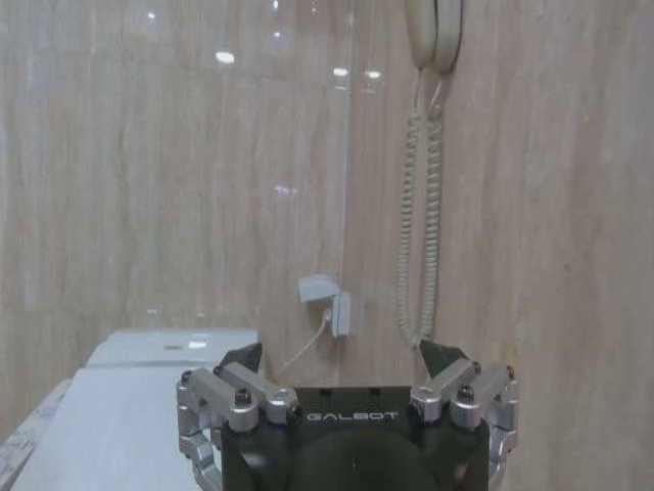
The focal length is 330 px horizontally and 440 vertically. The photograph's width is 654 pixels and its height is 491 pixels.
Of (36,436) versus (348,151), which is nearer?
(36,436)

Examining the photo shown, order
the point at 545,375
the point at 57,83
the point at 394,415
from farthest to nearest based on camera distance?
the point at 57,83, the point at 545,375, the point at 394,415

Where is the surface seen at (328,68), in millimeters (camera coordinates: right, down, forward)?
(1, -443, 1075)

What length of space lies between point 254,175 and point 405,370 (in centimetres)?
67.0

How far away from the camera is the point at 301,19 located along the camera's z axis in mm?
1055

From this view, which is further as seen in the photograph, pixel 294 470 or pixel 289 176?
pixel 289 176

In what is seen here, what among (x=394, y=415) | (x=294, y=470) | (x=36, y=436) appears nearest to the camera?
(x=294, y=470)

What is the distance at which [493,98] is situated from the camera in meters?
0.37

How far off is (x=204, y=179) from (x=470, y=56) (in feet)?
2.67

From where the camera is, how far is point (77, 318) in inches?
38.45

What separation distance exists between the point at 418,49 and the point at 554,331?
13.24 inches

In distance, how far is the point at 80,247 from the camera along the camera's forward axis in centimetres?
96.9

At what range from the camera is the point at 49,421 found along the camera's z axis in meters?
0.68

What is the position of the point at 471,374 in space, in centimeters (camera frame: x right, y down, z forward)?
(7.0, 4.6, 16.0)

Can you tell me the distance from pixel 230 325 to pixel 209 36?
670 mm

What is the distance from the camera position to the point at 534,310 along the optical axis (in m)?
0.30

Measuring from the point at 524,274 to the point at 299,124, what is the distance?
33.51 inches

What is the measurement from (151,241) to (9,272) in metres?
0.40

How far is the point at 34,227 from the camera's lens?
37.57 inches

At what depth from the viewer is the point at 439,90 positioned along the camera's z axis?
1.541ft

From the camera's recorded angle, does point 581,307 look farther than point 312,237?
No

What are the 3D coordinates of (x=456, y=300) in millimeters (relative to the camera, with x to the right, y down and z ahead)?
(166, 50, 425)

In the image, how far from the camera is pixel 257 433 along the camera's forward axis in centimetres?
12.7
